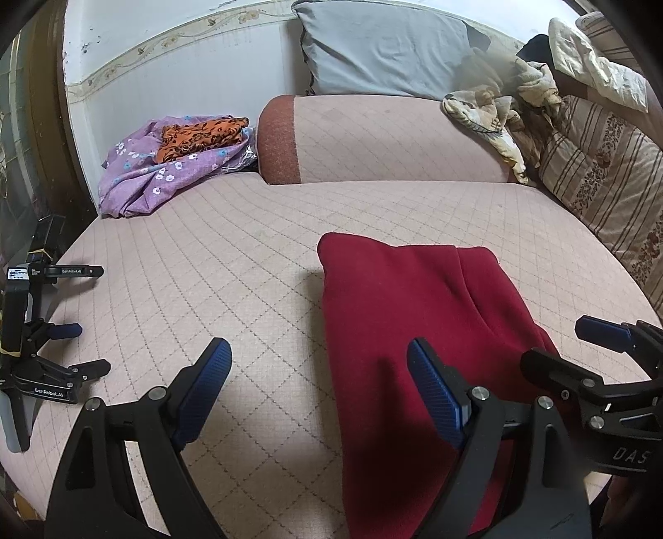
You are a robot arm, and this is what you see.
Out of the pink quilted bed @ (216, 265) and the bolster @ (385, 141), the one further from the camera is the bolster.
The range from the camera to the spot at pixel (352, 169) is 57.2 cm.
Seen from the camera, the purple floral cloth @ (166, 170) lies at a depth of 49.3 cm.
